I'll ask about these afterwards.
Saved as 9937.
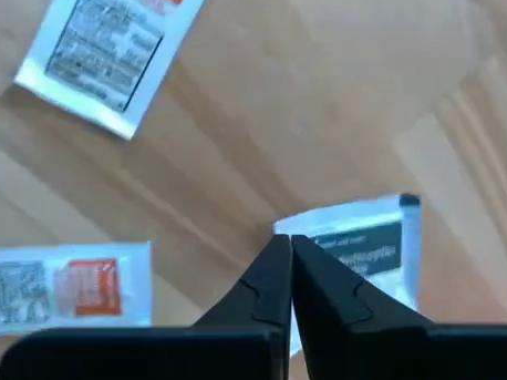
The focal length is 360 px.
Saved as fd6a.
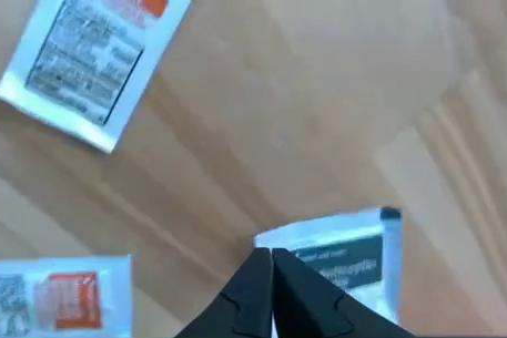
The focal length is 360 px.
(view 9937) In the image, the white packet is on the left.
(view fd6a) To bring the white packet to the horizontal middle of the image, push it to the right.
